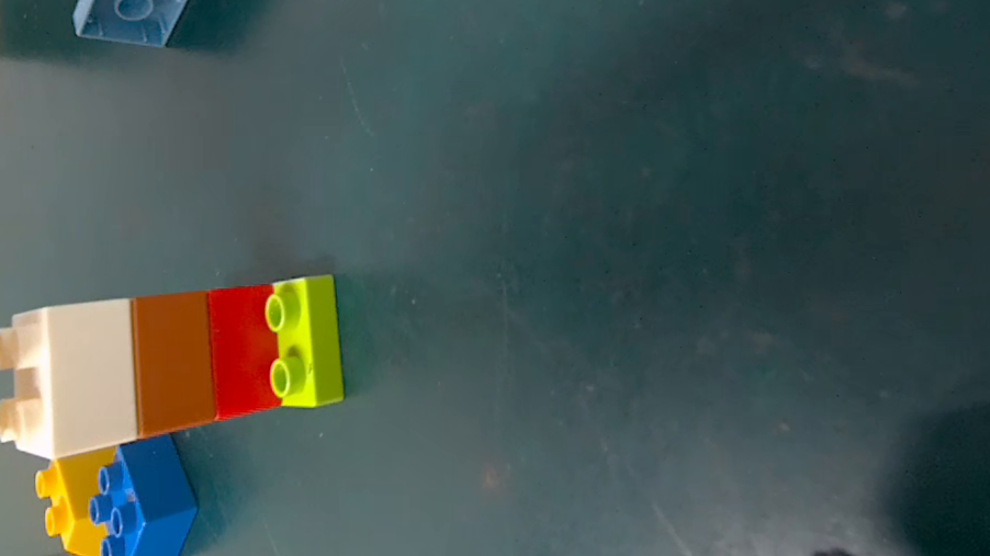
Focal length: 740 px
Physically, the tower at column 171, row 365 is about 7.9 cm in length.
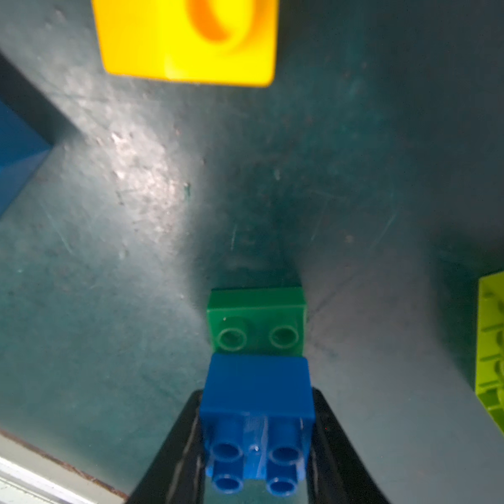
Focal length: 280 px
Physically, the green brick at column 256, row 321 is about 3.1 cm in length.
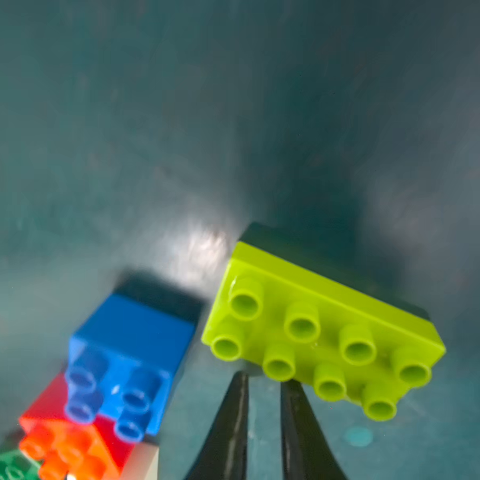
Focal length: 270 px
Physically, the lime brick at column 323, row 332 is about 6.0 cm in length.
